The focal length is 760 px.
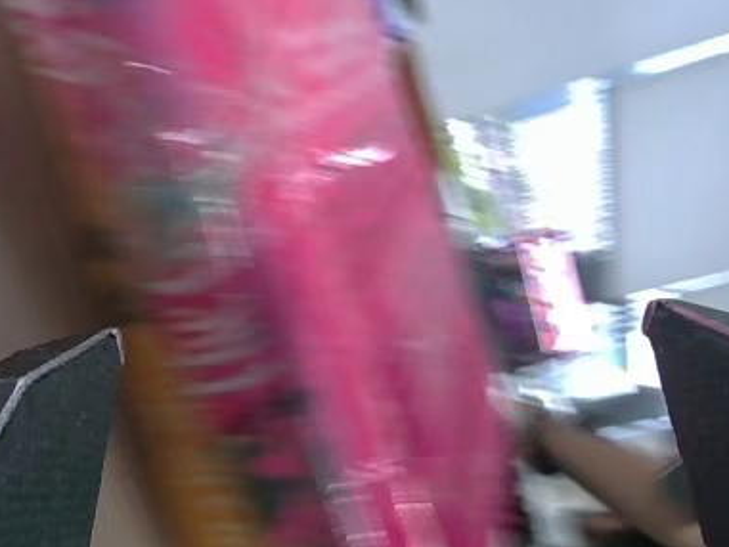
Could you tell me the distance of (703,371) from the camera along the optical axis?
91 mm

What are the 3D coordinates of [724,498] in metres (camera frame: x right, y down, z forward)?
(0.039, 0.025, 0.084)

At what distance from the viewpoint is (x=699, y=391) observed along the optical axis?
0.091 metres

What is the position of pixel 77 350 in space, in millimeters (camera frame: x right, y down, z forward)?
(-34, 9, 86)

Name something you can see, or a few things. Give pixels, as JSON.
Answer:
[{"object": "book", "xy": [278, 226]}]

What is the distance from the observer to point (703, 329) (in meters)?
0.093

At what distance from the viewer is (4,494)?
0.065 m

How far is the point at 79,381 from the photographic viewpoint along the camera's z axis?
0.085 meters

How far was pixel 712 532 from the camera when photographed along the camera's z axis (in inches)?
3.40

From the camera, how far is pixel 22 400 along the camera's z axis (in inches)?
2.74

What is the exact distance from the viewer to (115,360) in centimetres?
9.6
